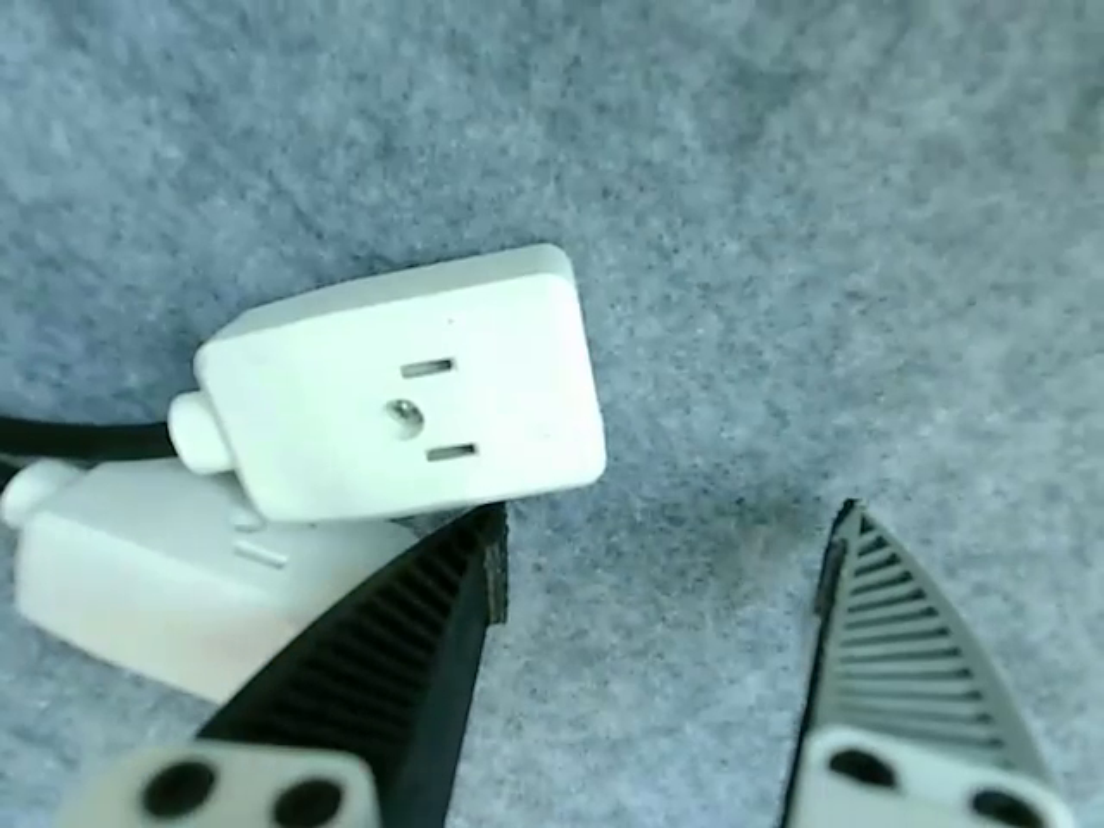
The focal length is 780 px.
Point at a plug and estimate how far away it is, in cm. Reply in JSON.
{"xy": [423, 388], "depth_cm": 9.9}
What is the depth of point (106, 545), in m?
0.106
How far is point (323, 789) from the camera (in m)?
0.074
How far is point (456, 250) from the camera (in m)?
0.110
